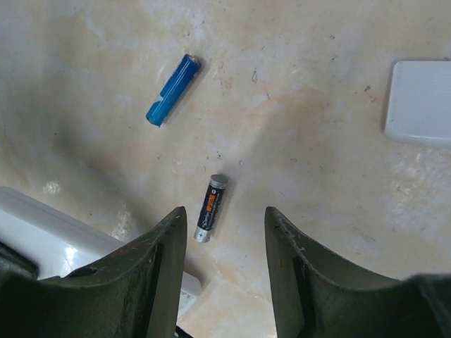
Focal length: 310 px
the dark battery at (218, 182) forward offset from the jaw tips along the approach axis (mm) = 22
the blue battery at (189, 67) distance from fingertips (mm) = 77
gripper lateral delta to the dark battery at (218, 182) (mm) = left by 5
